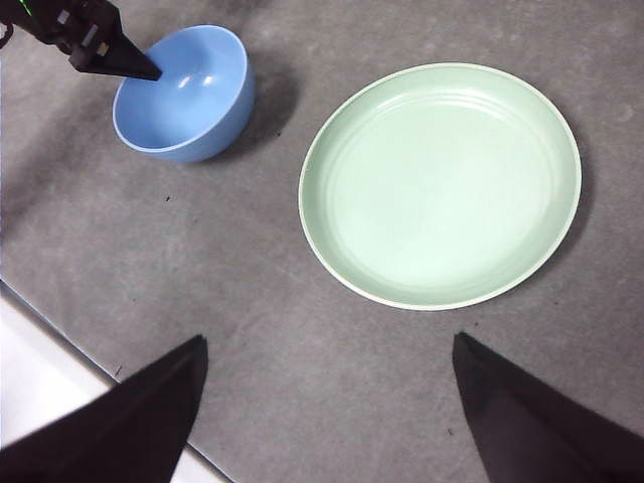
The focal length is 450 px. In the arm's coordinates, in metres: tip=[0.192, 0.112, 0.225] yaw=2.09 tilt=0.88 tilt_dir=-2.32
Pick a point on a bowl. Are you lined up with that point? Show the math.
Bowl: at (183, 93)
Going straight down, the gripper lands at: (433, 416)
Offset right in the image ≈ -0.215 m
Offset up in the image ≈ 0.306 m
Image right, in the arm's axes = (cos(yaw), sin(yaw)) = (cos(2.09), sin(2.09)) = (-0.496, 0.868)
Image up, in the arm's axes = (-sin(yaw), cos(yaw)) = (-0.868, -0.496)
Move = offset right × image right + offset up × image up = -0.215 × (-0.496, 0.868) + 0.306 × (-0.868, -0.496) = (-0.159, -0.338) m
Target = tip + move = (0.192, 0.112) + (-0.159, -0.338) = (0.033, -0.226) m
Length of the move = √((-0.159)² + (-0.338)²) = 0.374 m
Lined up (within 0.02 m)? 0.374 ≥ 0.02, so no
